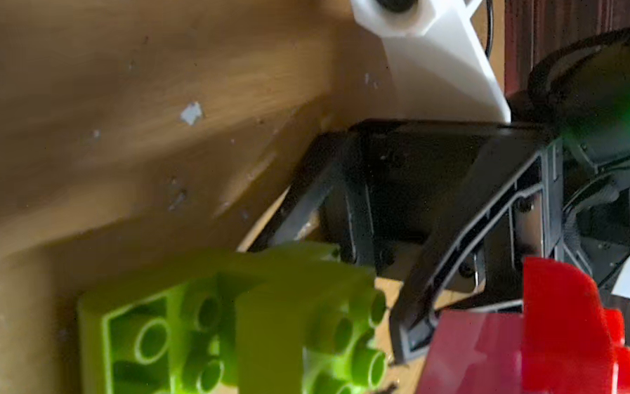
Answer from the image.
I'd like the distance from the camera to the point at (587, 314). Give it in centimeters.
Seen from the camera, the point at (587, 314) lies at a depth of 9.8 cm.
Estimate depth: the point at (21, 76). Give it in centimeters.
The estimated depth of the point at (21, 76) from the camera is 12.2 cm.
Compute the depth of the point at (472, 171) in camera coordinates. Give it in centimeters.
The point at (472, 171) lies at roughly 17.7 cm from the camera.
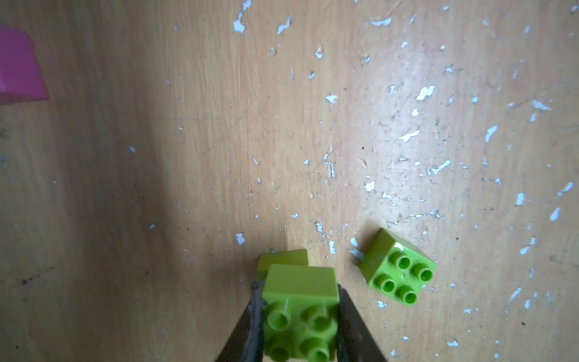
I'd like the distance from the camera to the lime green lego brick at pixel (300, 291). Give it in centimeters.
Seen from the camera, the lime green lego brick at pixel (300, 291) lies at a depth of 7.9 cm.
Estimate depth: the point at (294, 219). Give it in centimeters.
The estimated depth of the point at (294, 219) from the camera is 13.5 cm.
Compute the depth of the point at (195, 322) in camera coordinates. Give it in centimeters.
The point at (195, 322) lies at roughly 14.5 cm from the camera.
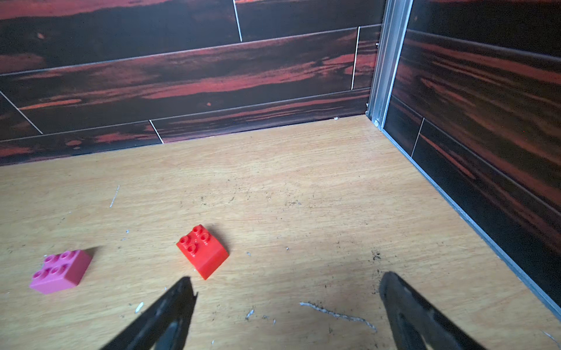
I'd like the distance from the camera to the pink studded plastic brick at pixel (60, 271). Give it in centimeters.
Seen from the camera, the pink studded plastic brick at pixel (60, 271) lies at a depth of 20.6 cm.
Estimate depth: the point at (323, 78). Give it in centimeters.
The estimated depth of the point at (323, 78) from the camera is 43.0 cm.
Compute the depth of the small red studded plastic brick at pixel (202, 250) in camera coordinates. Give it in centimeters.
The small red studded plastic brick at pixel (202, 250) lies at roughly 21.0 cm from the camera.
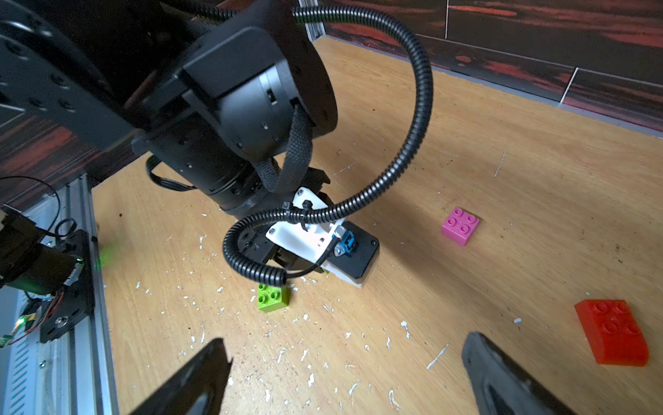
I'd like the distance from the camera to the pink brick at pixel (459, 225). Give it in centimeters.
Seen from the camera, the pink brick at pixel (459, 225) lies at a depth of 29.3 cm.
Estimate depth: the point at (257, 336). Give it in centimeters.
The estimated depth of the point at (257, 336) from the camera is 30.4 cm.
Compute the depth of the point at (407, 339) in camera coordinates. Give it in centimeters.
The point at (407, 339) lies at roughly 26.0 cm from the camera.
